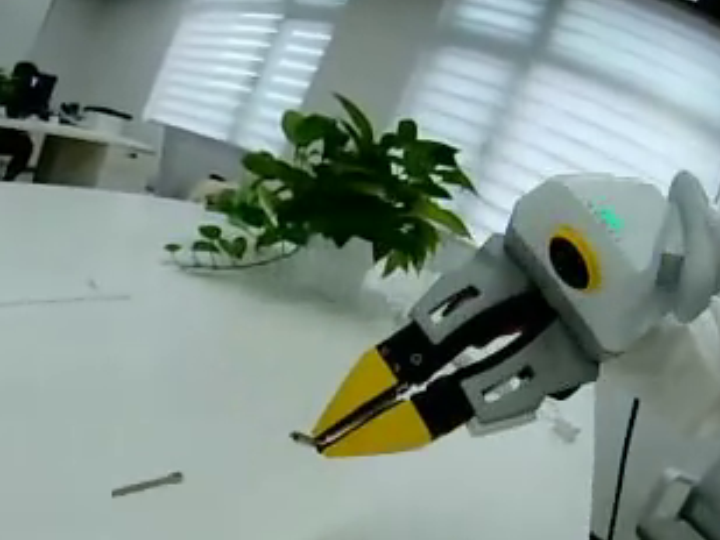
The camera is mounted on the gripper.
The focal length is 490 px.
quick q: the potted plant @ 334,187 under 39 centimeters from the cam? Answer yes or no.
No
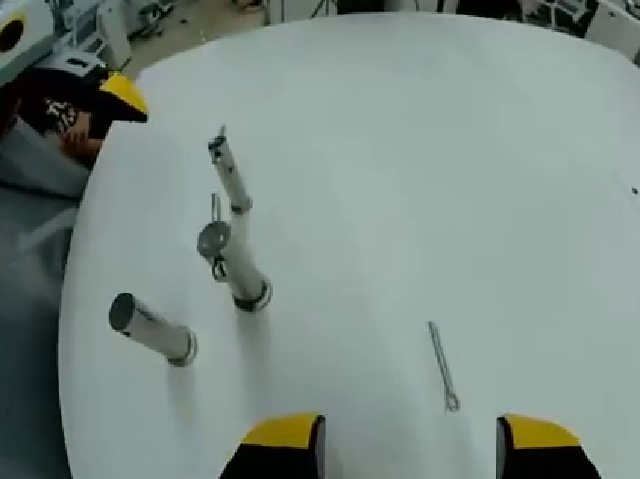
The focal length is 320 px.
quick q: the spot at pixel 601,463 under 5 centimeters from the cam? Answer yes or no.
No
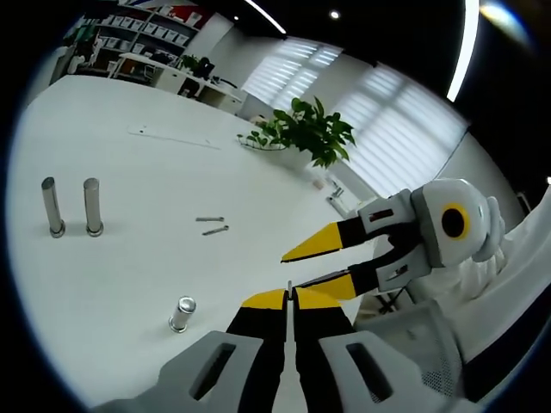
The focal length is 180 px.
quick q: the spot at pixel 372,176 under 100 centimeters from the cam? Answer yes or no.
No
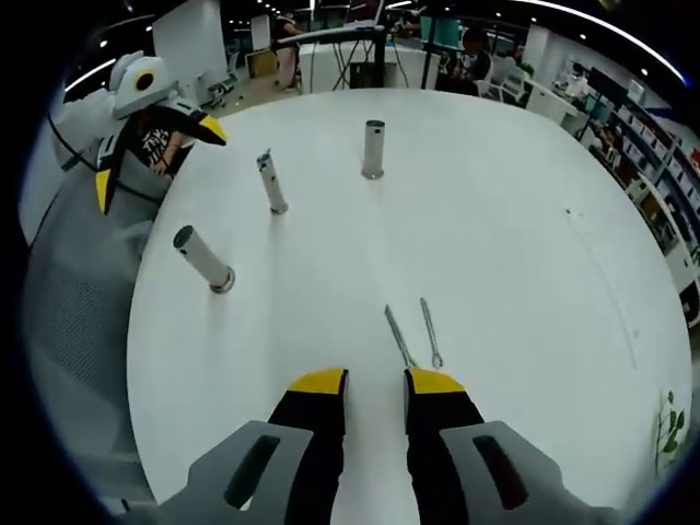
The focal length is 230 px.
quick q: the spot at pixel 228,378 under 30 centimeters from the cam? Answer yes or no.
Yes
